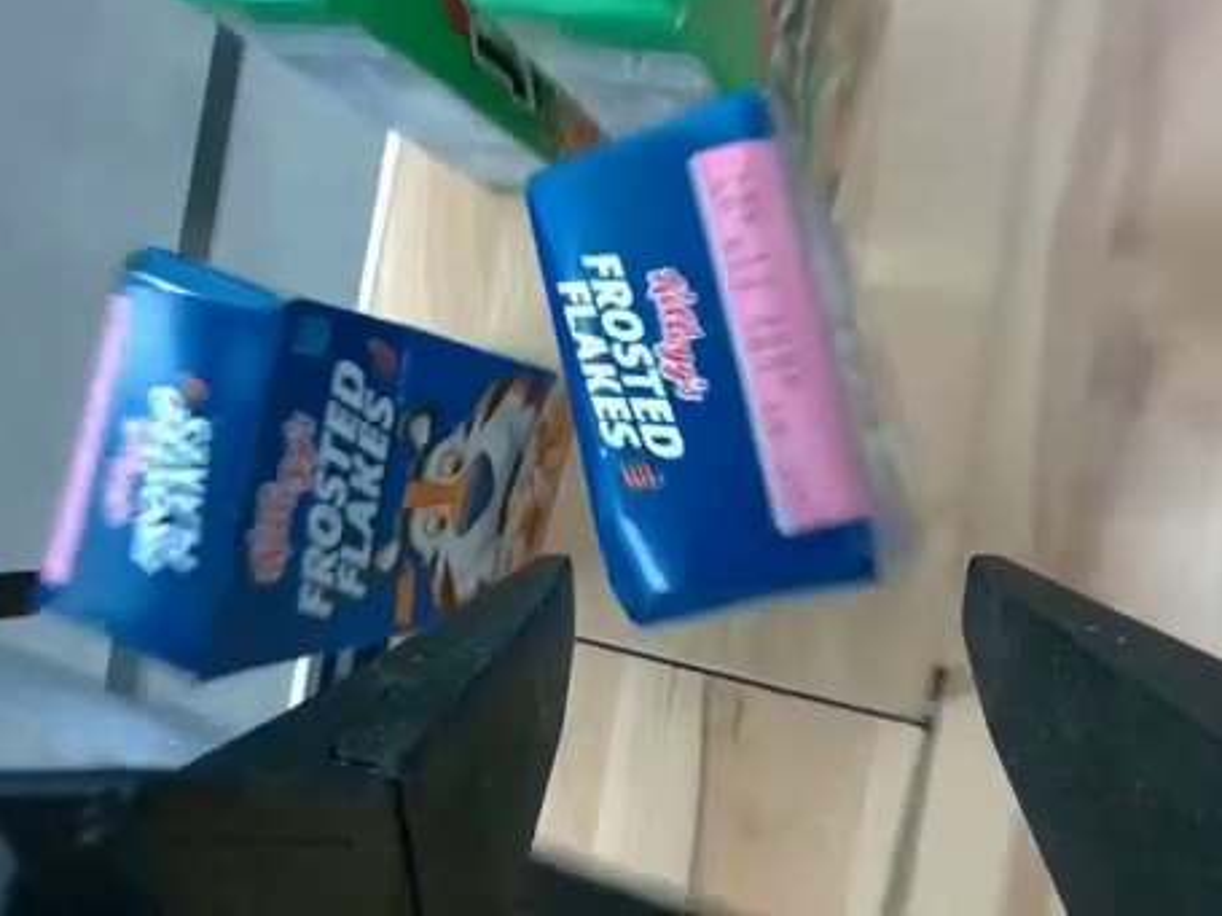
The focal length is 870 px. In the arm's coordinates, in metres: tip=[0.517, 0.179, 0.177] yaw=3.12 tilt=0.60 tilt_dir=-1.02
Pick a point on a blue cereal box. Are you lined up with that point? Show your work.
Blue cereal box: at (318, 460)
Spot straight below the gripper: (786, 590)
Offset right in the picture ≈ -0.097 m
Offset up in the picture ≈ 0.023 m
Picture right, in the arm's axes = (cos(yaw), sin(yaw)) = (cos(3.12), sin(3.12)) = (-1.000, 0.022)
Picture up, in the arm's axes = (-sin(yaw), cos(yaw)) = (-0.022, -1.000)
Move = offset right * picture right + offset up * picture up = -0.097 * (-1.000, 0.022) + 0.023 * (-0.022, -1.000) = (0.096, -0.025) m
Target = tip + move = (0.517, 0.179) + (0.096, -0.025) = (0.613, 0.154) m
Length of the move = sqrt(0.096^2 + (-0.025)^2) = 0.099 m
Lined up (within 0.02 m)? 0.099 >= 0.02, so no
